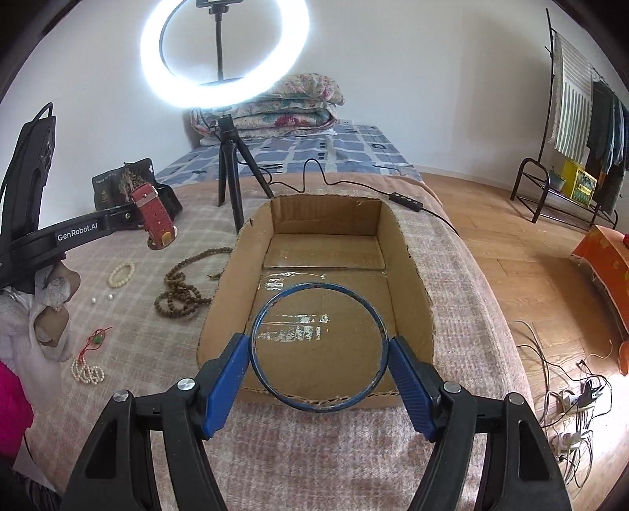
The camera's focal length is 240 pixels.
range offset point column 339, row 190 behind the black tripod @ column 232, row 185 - 0.12 meters
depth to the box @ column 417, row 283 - 0.20 meters
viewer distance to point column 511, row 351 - 0.21 meters
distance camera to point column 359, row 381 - 0.19 meters
